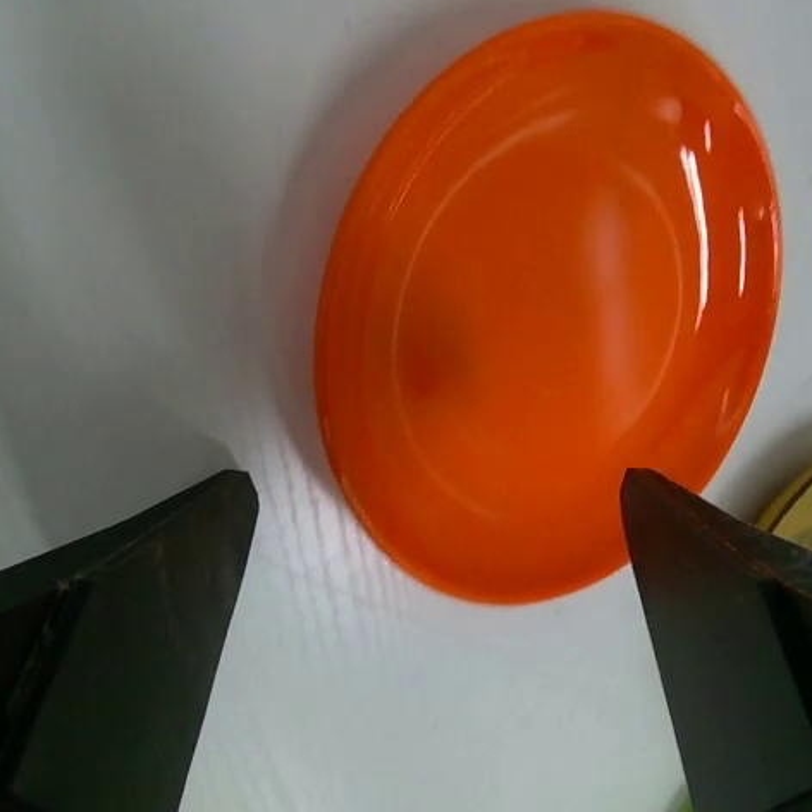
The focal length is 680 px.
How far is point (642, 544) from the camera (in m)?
0.133
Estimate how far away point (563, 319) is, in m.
0.180
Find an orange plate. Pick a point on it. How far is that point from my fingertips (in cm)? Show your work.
Where the fingertips would meet: pixel (432, 482), depth ≈ 14.9 cm
Orange plate: pixel (551, 291), depth ≈ 17.6 cm
Ahead = object depth - fingertip depth = 17.6 - 14.9 = 2.7 cm
Right of the fingertips ≈ 3.0 cm
Down from the fingertips ≈ -4.7 cm
Distance = √(ahead² + right² + down²) = √(2.7² + 3.0² + (-4.7)²) = 6.2 cm
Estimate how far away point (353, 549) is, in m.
0.172
